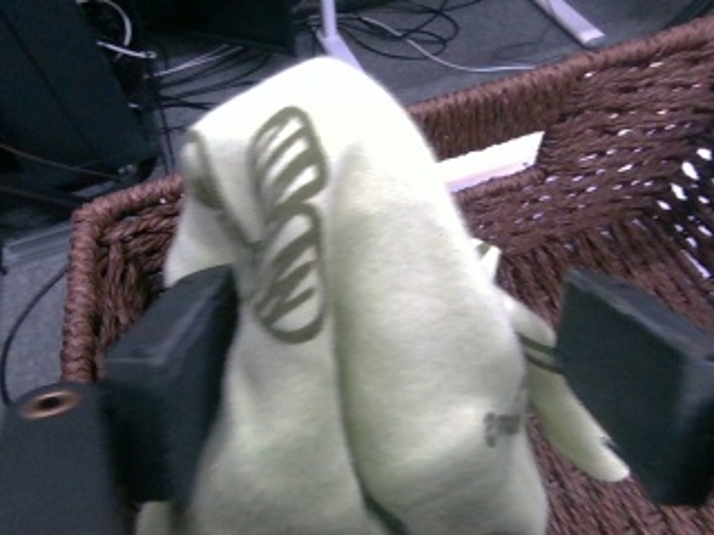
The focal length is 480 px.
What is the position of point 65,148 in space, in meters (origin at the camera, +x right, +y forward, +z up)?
(-0.664, 1.088, 0.272)

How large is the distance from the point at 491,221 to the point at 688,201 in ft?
0.35

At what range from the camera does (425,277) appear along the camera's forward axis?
76 mm

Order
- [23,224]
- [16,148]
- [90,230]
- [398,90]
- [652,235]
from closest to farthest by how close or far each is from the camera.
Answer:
[90,230], [652,235], [16,148], [23,224], [398,90]

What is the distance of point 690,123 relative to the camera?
0.21 meters

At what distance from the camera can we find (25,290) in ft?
3.47

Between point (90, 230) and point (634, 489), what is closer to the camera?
point (90, 230)

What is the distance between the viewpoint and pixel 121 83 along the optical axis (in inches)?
46.98

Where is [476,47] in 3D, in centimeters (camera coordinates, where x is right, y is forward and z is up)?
(37.1, 149.4, 68.2)

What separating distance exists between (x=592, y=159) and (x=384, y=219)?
6.90 inches

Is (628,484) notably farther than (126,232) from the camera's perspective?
Yes

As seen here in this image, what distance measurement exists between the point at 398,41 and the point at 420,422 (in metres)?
1.63

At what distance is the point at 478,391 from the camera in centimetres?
7.6

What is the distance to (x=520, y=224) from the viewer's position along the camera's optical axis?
0.763 ft

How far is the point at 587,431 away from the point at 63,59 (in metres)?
1.16

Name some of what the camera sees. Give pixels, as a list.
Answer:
- cloth [362, 335]

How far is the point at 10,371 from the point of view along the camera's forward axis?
95.5 centimetres

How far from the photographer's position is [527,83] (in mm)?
163
